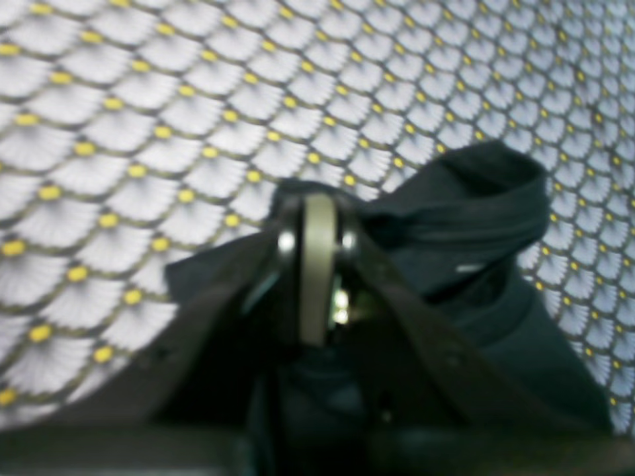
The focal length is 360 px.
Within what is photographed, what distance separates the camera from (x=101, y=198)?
173 mm

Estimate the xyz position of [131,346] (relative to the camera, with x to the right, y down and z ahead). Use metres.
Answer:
(-0.089, 0.052, 0.168)

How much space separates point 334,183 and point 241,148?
57 mm

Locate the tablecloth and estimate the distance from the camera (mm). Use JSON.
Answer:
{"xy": [43, 165], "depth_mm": 167}

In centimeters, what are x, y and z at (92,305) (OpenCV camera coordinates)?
(-10.6, 3.2, 16.5)

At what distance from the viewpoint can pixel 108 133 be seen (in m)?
0.179

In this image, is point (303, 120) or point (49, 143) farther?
point (303, 120)

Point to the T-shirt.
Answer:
(467, 212)

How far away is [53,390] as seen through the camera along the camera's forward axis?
15.5cm

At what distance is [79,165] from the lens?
0.565 ft

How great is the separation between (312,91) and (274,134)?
0.039m

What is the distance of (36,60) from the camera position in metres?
0.173

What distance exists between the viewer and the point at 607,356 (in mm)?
270

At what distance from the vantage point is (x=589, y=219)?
0.286m

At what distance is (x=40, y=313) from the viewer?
0.517 feet

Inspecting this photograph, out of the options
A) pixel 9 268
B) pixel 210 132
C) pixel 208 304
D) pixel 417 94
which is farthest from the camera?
pixel 417 94

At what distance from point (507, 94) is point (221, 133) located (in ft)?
0.719

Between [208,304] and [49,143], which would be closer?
[208,304]

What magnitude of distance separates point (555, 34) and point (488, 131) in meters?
0.128
